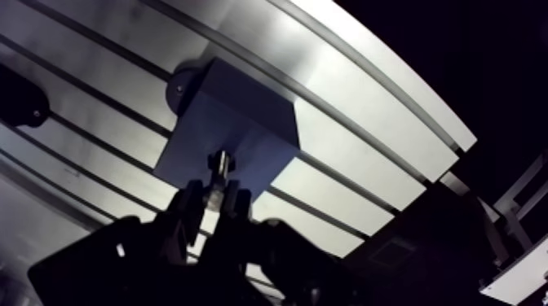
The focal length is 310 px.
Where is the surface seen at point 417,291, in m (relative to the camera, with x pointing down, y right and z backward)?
(1.080, 1.216, -2.214)

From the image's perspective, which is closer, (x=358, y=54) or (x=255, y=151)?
(x=255, y=151)

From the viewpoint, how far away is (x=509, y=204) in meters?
1.668

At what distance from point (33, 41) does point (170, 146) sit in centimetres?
18.4

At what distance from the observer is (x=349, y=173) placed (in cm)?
29.8

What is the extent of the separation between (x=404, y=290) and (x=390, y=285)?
191mm

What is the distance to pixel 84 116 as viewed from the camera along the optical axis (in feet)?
0.852

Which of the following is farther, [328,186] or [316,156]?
[328,186]

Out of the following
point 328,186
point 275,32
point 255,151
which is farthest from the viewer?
point 328,186

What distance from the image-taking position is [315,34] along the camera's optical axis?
0.222 meters

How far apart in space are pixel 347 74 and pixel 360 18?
51 mm

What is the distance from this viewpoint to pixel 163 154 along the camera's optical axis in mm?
200

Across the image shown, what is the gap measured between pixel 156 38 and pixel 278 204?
7.87 inches

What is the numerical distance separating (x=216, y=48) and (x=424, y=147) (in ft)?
0.696

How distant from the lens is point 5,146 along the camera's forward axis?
277mm

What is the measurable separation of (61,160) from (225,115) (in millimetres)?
233

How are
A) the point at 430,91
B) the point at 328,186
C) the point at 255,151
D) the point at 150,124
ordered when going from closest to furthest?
the point at 255,151, the point at 430,91, the point at 150,124, the point at 328,186

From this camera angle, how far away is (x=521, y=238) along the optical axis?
1564 mm

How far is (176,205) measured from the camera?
154mm

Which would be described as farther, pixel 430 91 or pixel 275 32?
pixel 430 91

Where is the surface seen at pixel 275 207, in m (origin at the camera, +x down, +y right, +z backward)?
(0.049, 0.005, -0.325)

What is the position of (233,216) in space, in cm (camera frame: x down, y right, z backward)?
(2.4, -1.6, -13.3)

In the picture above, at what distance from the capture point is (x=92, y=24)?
0.685 ft
